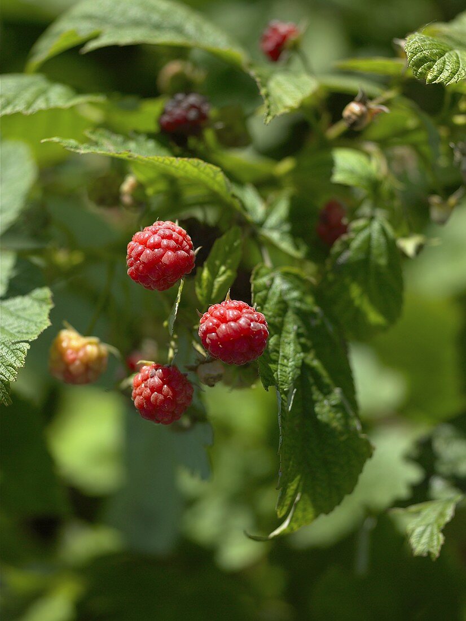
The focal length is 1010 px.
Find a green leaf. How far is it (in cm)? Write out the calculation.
Position in the image: (308, 399)
Endpoints: (289, 271), (326, 511)
Size in the image = √((326 − 289)² + (511 − 271)²) = 243 px
Physical size ≈ 6.1 cm
Distance = focal length × physical size ÷ size in the image = 1010 × 6.1 ÷ 243 = 25.4 cm
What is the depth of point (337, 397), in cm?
25.6
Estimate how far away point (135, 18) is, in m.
0.296
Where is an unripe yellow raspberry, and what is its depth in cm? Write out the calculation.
Position in the image: (77, 358)
Endpoints: (50, 350), (106, 365)
Size in the image = √((106 − 50)² + (365 − 350)²) = 58 px
Physical size ≈ 1.6 cm
Distance = focal length × physical size ÷ size in the image = 1010 × 1.6 ÷ 58 = 27.9 cm
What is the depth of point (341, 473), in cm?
25.4
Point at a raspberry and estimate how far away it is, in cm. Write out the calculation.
Position in the image: (234, 332)
Endpoints: (200, 319), (266, 345)
Size in the image = √((266 − 200)² + (345 − 319)²) = 71 px
Physical size ≈ 1.6 cm
Distance = focal length × physical size ÷ size in the image = 1010 × 1.6 ÷ 71 = 22.8 cm
